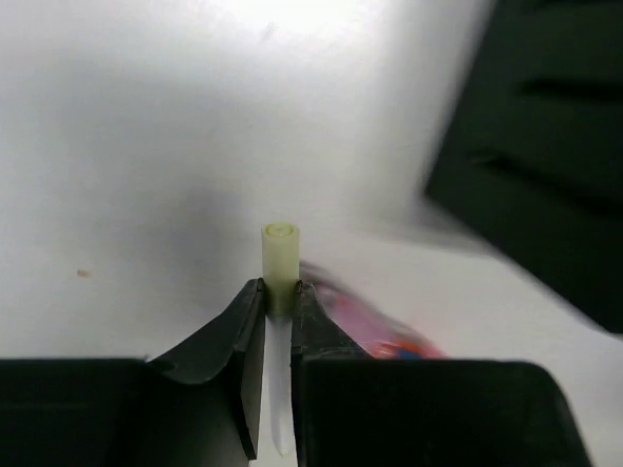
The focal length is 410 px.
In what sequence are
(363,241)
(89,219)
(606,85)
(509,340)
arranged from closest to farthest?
(606,85), (89,219), (363,241), (509,340)

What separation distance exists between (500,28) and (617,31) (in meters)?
0.06

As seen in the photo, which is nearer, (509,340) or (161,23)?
(161,23)

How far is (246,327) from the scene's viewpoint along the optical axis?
9.8cm

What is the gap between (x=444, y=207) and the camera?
7.83 inches

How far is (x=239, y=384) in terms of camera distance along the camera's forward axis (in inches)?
2.56

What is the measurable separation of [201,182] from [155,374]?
188mm

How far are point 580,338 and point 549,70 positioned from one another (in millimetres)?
257

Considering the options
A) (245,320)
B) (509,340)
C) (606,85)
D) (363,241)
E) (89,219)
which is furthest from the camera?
(509,340)

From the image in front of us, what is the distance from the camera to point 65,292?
22.4 centimetres

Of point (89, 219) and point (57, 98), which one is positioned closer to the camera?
point (57, 98)

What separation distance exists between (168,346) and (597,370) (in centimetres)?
34.2

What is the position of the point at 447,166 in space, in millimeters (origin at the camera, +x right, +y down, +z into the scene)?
(65, -32, 201)

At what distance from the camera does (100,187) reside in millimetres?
207

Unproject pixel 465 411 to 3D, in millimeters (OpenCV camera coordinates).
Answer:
(12, 14, 31)

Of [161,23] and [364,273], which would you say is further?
[364,273]

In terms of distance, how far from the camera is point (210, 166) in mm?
215

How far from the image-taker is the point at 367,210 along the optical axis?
24.4 cm

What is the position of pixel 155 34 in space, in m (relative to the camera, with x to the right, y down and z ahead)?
(-0.071, -0.091, 0.187)

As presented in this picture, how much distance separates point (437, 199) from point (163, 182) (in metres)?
0.14

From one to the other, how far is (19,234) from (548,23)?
25.5 cm

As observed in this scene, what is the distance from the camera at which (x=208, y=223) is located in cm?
22.6

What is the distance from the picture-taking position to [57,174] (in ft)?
0.66
